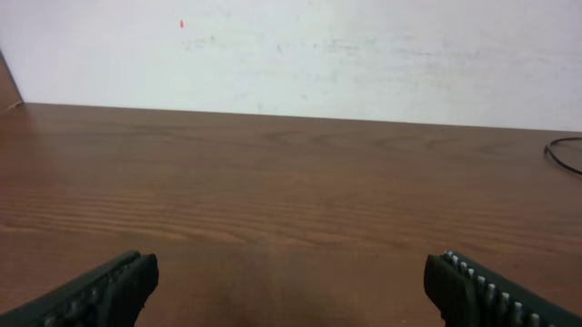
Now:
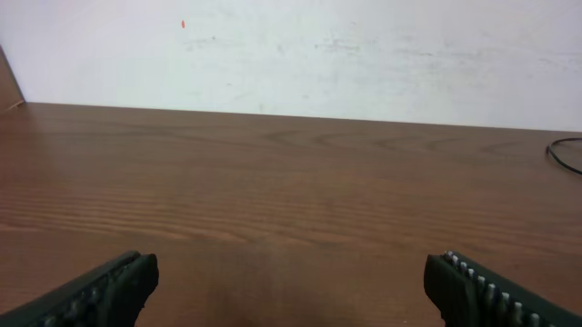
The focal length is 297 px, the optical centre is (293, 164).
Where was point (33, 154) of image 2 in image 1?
[31, 155]
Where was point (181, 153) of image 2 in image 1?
[180, 154]
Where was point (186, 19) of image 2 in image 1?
[185, 19]
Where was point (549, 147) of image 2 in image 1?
[548, 147]
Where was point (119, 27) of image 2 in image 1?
[117, 27]
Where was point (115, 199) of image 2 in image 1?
[113, 199]
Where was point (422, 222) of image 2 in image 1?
[421, 221]
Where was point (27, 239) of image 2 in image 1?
[25, 240]
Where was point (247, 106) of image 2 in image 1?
[246, 106]
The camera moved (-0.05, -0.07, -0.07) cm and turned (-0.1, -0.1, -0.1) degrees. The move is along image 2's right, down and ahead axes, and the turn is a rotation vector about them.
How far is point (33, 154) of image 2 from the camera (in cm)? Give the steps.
Same point in image 1: (31, 155)
Lens distortion: small
Corrected for the turn = (31, 155) rotated by (0.1, 0.1, 0.1) degrees = (32, 154)
Shift in x = 32 - 33 = -1 px, too small to triangulate
Depth by eye ~ 44.6 cm
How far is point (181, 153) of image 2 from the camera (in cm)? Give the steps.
Same point in image 1: (180, 154)
Lens distortion: small
Corrected for the turn = (180, 154) rotated by (0.1, 0.1, 0.1) degrees = (181, 153)
Shift in x = 181 - 181 = 0 px, too small to triangulate
Depth by eye ~ 46.9 cm
